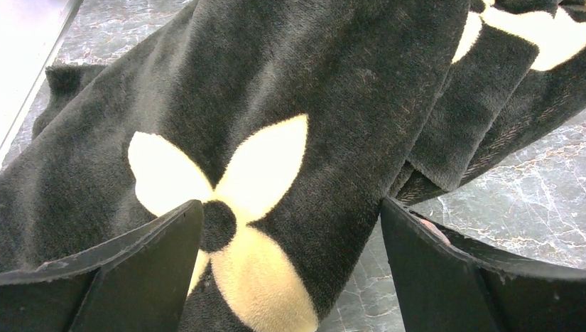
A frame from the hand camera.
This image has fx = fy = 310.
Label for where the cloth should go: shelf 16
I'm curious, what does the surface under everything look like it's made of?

It looks like grey speckled stone or a stone-like material.

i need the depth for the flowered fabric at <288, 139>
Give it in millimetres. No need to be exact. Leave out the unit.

162

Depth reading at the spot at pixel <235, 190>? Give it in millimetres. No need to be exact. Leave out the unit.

165

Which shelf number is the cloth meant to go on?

Shelf 16

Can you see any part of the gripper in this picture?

Yes, its two dark fingers

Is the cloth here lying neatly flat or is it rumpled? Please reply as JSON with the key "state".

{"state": "rumpled"}

